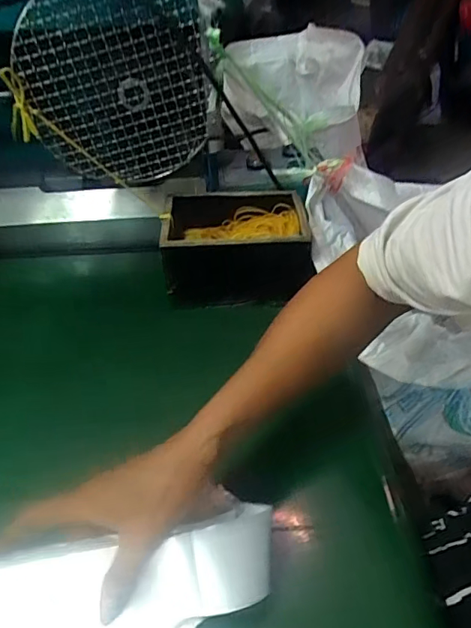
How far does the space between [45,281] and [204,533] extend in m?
0.48

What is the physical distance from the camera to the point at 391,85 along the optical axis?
4.961 ft

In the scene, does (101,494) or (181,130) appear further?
(181,130)

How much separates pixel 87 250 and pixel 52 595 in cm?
46.1

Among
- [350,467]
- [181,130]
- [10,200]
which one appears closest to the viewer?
[350,467]

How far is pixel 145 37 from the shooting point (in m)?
0.46

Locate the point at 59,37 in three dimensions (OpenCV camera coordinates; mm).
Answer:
(-86, -135, 240)

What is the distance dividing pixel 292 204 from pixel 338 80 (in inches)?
12.55

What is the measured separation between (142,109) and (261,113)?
0.638ft

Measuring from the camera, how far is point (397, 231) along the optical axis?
0.37 m

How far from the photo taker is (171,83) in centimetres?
51.0

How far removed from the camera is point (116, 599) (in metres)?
0.33

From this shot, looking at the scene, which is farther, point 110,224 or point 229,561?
point 110,224

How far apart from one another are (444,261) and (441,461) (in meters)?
0.46

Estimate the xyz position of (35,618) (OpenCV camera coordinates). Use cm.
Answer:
(-13.9, 21.2, 34.3)

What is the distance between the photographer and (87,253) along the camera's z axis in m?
0.70

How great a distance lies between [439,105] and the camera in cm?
180.9

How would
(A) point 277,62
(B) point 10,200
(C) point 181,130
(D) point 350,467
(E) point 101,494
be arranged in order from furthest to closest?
1. (A) point 277,62
2. (B) point 10,200
3. (C) point 181,130
4. (D) point 350,467
5. (E) point 101,494

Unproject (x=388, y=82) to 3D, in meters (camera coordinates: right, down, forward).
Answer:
(0.463, -0.699, 1.488)

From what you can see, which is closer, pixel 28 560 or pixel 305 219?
pixel 28 560

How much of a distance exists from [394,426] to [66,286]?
511 millimetres

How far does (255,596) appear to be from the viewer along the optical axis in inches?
13.61

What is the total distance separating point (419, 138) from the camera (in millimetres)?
1873
